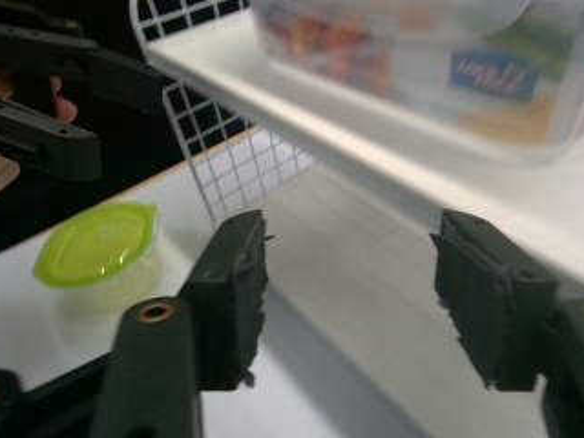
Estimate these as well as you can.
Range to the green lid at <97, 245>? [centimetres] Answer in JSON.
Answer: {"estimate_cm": 36.8}
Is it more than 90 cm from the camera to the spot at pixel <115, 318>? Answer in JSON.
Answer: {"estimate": false}
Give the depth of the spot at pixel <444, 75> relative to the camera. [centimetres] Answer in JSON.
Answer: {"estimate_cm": 14.3}
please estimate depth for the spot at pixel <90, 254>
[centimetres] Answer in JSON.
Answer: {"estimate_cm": 36.0}
